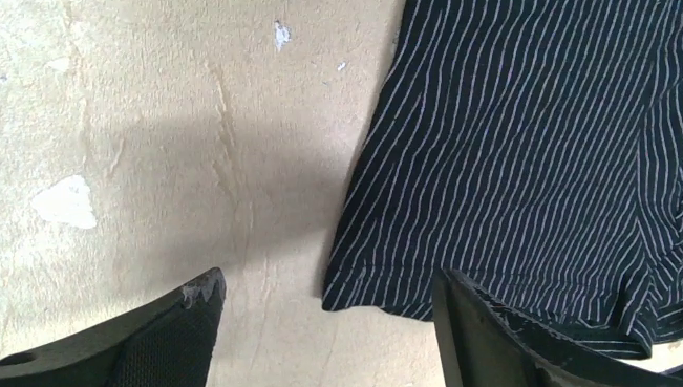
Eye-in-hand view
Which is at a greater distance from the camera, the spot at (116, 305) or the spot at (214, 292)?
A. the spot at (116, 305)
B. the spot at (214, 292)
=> A. the spot at (116, 305)
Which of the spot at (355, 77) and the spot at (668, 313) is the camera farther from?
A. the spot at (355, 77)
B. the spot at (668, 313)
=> B. the spot at (668, 313)
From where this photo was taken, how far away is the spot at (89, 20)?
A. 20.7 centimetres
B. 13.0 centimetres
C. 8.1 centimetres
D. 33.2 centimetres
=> B. 13.0 centimetres
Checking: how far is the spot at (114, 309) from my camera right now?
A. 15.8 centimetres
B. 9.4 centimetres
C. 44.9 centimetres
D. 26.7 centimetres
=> A. 15.8 centimetres
